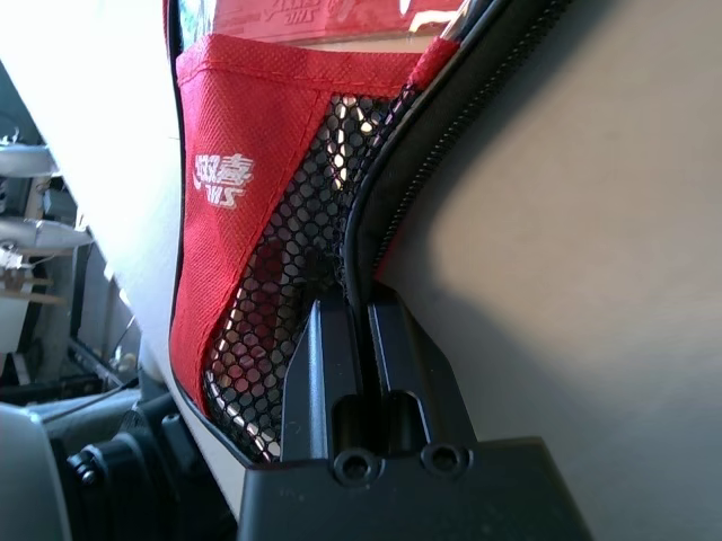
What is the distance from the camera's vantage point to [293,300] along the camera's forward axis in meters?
0.128

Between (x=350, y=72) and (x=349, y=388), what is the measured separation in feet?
0.262

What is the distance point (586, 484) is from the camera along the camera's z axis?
10.2cm

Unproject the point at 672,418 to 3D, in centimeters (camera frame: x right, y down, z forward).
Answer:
(6.6, 3.1, 9.1)

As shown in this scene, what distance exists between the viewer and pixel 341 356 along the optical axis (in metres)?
0.094

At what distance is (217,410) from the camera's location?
0.140 meters

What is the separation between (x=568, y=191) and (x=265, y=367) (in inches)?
3.71

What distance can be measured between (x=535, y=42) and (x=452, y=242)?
0.171 feet

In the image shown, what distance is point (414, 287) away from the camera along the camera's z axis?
13.1cm

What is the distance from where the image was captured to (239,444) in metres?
0.139

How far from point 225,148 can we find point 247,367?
2.54 inches

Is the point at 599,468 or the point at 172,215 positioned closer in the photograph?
the point at 599,468

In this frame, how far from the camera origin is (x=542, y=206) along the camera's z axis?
0.350 feet

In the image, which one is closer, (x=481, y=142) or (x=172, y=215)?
(x=481, y=142)

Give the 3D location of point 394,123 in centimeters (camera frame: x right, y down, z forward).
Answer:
(1.0, -3.5, 10.6)

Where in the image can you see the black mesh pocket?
[283, 259]

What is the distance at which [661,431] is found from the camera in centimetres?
9.2

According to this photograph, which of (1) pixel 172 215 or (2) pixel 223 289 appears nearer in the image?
(2) pixel 223 289
